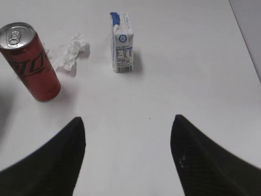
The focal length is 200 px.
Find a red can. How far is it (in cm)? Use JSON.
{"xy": [31, 63], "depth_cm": 29.6}
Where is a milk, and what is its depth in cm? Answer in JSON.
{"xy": [122, 42], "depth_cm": 35.2}
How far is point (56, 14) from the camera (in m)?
0.52
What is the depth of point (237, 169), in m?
0.07
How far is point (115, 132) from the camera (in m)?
0.35
